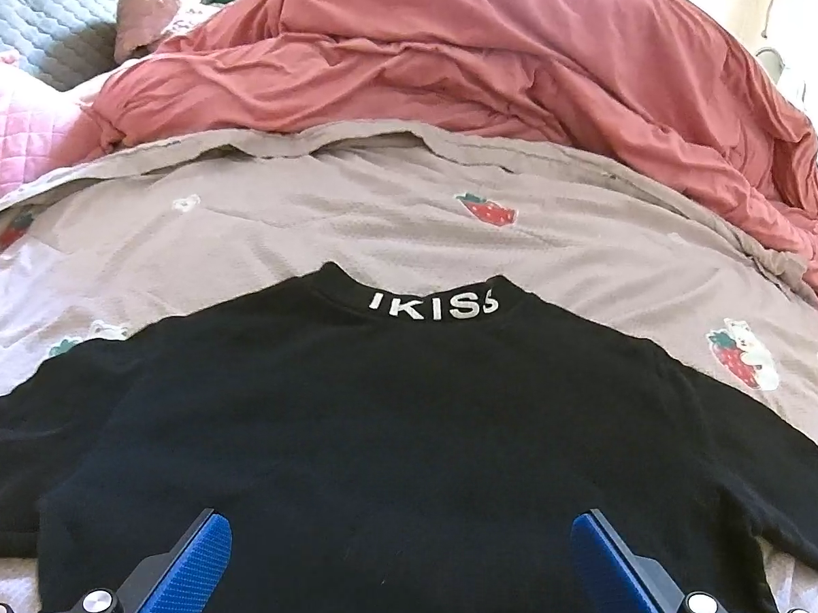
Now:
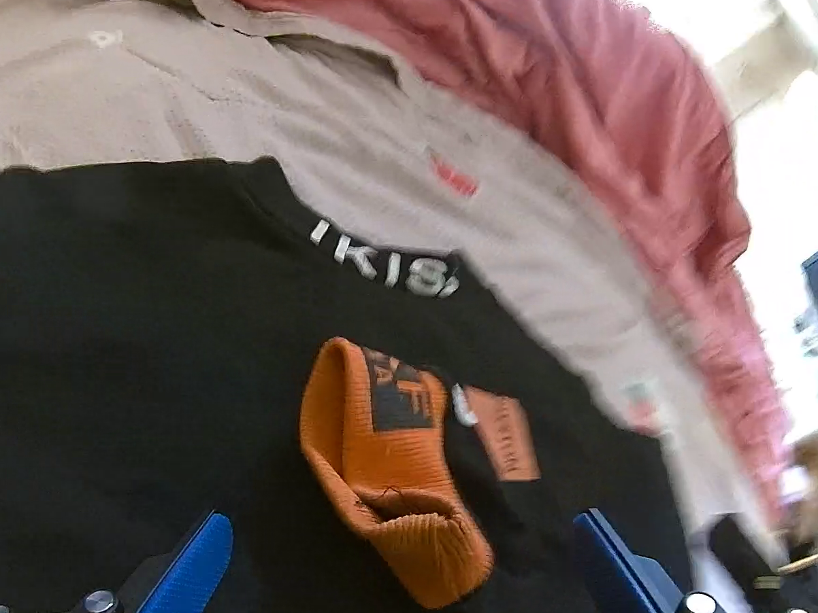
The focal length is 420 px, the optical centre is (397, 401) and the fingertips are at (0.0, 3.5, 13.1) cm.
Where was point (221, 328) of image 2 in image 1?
[319, 380]
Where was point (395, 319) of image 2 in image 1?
[443, 343]
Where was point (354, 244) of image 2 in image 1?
[404, 301]
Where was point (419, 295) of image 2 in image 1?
[465, 320]
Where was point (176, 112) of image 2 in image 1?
[260, 247]
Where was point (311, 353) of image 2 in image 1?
[381, 381]
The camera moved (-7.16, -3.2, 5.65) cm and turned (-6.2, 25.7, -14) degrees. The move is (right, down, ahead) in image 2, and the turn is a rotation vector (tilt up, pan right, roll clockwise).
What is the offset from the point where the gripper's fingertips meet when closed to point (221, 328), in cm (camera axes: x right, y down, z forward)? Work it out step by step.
Match in image 1: (319, 380)
Lens distortion: too large to triangulate
Depth ≈ 12.9 cm
Right of the camera ≈ -5.8 cm
Down from the camera ≈ -2.4 cm
Offset = (right, down, depth) − fingertips = (-5.8, -2.4, 12.9) − (0.0, 3.5, 13.1) = (-5.8, -5.9, -0.2) cm
Would the fingertips close on that exact spot? no
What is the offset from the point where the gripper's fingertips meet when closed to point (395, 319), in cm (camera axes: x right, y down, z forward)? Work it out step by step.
Match in image 1: (443, 343)
Lens distortion: small
Corrected for the turn = (443, 343) rotated by (6.2, -25.7, 14) degrees = (270, 281)
Shift in x = 270 − 395 = -125 px
Pixels from centre = 270 − 397 = -127 px
Depth = (focal length × move right − pixels from centre × move ahead) / shift = (420 × (-7.16) − (-127) × 5.65) / (-125) = (-3007.2 − (-717.55)) / (-125) = -2289.65 / (-125) = 18.3 cm
Right of the camera = (x − centre x) × depth / focal length = (395 − 397) × 18.3 / 420 = -0.1 cm
Down from the camera = (y − centre y) × depth / focal length = (319 − 401) × 18.3 / 420 = -3.6 cm
Offset = (right, down, depth) − fingertips = (-0.1, -3.6, 18.3) − (0.0, 3.5, 13.1) = (-0.1, -7.1, 5.2) cm
Would the fingertips close on that exact spot? no
